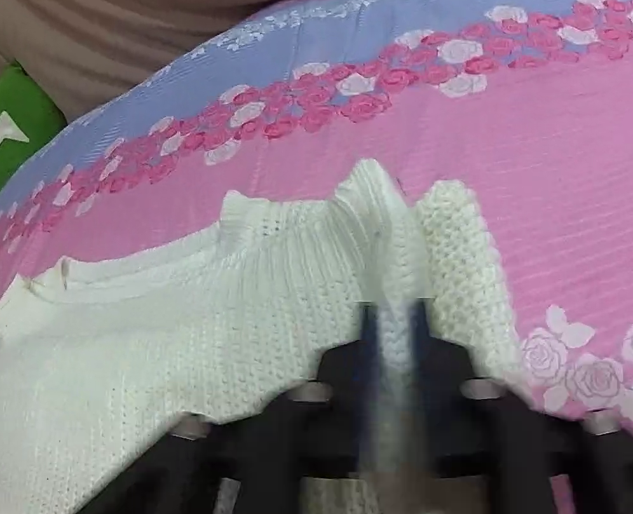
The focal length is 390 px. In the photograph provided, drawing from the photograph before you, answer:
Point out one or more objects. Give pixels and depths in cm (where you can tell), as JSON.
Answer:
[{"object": "cushion", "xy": [2, 135]}, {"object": "sweater", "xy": [168, 351], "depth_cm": 16.0}]

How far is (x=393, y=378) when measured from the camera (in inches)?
4.19

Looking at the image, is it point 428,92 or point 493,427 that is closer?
point 493,427

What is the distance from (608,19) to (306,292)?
352 mm

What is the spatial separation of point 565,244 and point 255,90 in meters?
0.326

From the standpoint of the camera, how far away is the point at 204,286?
7.73 inches

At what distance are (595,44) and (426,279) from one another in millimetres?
267

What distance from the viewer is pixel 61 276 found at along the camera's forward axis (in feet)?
0.951

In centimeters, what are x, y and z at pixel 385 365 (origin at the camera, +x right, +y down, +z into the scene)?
(1.9, 3.1, 10.9)

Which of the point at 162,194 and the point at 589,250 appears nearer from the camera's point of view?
the point at 589,250

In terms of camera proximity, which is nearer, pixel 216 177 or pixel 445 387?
pixel 445 387

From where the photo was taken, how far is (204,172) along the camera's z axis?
1.000ft

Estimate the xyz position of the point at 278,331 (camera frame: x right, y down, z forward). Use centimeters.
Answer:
(-1.4, 2.7, 14.5)

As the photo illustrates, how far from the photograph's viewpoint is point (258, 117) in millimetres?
327

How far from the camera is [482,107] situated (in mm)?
220

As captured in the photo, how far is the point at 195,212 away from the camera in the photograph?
10.75 inches

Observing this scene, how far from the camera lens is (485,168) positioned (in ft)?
0.625

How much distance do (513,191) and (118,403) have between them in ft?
0.686
